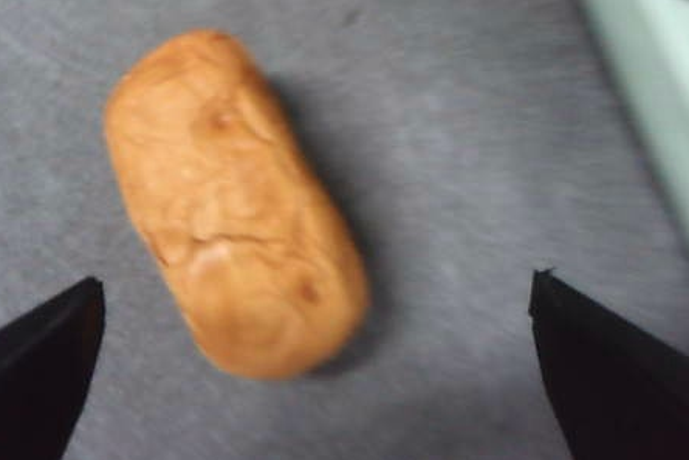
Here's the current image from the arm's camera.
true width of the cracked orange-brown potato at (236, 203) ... 4 centimetres.
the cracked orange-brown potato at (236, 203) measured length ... 9 centimetres.
